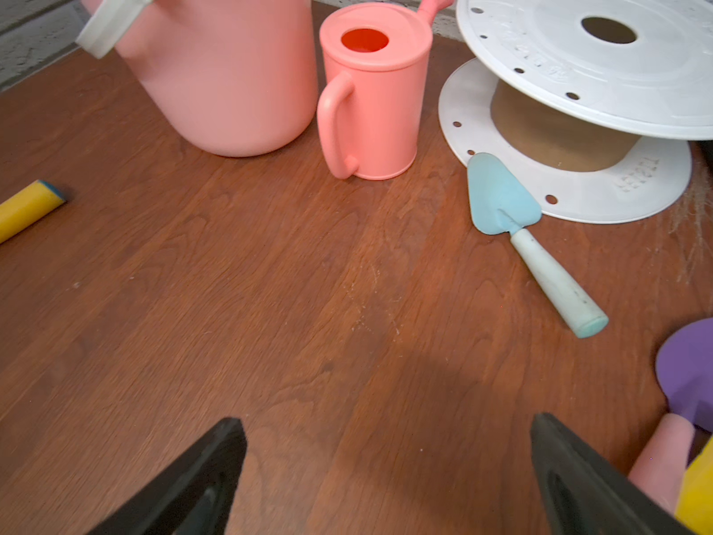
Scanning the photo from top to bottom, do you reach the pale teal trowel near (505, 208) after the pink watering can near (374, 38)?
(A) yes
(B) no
(A) yes
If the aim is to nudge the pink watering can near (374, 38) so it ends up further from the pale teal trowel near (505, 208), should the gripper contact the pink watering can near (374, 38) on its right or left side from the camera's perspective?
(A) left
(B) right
(B) right
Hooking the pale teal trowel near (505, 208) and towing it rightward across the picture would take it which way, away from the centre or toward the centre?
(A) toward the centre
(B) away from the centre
(B) away from the centre
